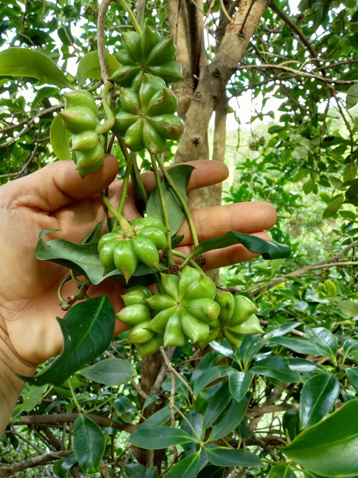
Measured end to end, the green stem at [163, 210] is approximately 7.1 centimeters.
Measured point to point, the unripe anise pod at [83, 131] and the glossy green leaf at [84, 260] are 7.3 centimeters apart.
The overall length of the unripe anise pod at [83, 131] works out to 4.6 centimeters.
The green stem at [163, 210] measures 0.3 centimeters across.
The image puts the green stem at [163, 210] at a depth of 31.2 centimeters.
